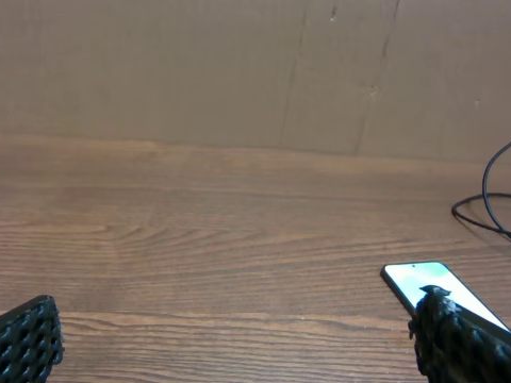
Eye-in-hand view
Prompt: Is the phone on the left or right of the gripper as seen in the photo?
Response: Right

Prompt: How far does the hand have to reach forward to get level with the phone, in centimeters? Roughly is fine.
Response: Approx. 21 cm

